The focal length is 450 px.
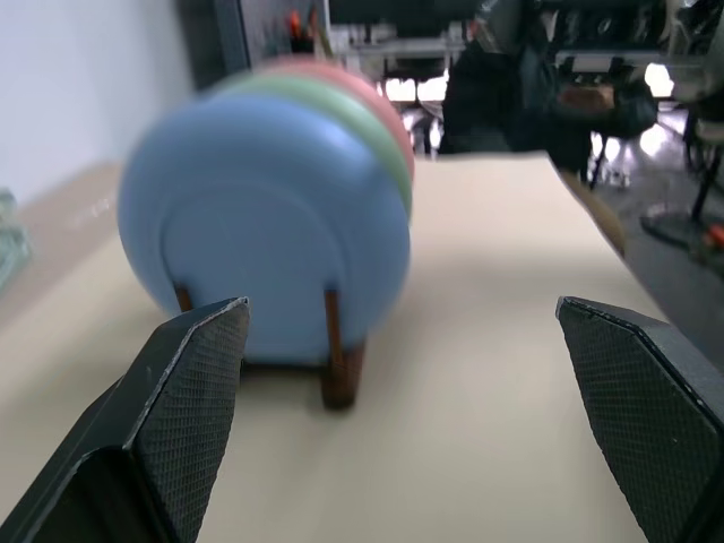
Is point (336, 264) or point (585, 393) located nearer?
point (585, 393)

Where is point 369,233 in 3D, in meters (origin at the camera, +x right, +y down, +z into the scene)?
(0.005, -0.023, 0.251)

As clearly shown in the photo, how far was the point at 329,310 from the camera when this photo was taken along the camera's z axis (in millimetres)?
273

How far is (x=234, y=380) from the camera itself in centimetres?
9.2

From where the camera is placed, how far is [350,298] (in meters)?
0.275

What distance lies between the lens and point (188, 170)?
0.777 ft

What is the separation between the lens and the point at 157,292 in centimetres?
29.0

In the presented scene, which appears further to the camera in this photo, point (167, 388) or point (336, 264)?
point (336, 264)

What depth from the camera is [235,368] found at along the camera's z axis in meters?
0.094

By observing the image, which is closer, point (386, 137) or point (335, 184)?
point (335, 184)

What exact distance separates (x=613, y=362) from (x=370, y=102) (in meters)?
0.298

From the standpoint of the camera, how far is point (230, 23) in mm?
936

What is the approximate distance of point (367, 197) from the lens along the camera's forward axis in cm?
24.3

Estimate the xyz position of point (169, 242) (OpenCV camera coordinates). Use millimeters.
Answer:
(-115, -20, 265)

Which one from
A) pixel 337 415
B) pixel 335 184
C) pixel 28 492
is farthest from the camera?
pixel 337 415

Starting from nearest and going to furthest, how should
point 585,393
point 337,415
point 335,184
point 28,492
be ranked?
point 28,492
point 585,393
point 335,184
point 337,415

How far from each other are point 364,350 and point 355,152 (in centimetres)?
16.1

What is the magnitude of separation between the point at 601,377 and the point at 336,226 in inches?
6.97

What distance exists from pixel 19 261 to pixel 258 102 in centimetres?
42.0

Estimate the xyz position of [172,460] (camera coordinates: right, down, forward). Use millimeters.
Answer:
(-27, 27, 64)

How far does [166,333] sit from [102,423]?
20 millimetres

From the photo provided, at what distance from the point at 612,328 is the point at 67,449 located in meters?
0.088

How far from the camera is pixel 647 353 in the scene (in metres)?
0.071
